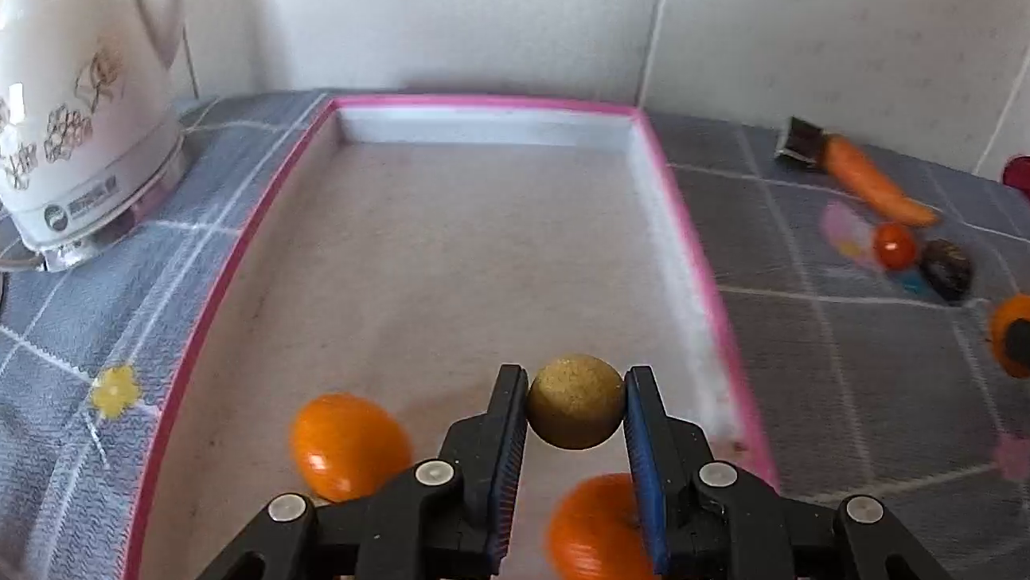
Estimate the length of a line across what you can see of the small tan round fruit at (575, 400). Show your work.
True size ≈ 2.2 cm
Edge pixels: (575, 354), (575, 450)
Size in pixels = 450 - 354 = 96 px
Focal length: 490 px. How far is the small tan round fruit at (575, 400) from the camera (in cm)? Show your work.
Distance from the camera = focal length * true size / size in pixels = 490 * 2.2 / 96 = 11.2 cm
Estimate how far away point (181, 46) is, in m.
0.29
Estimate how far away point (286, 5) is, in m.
0.29
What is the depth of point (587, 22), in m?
0.32
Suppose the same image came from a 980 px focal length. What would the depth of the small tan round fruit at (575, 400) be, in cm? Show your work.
Distance from the camera = focal length * true size / size in pixels = 980 * 2.2 / 96 = 22.5 cm
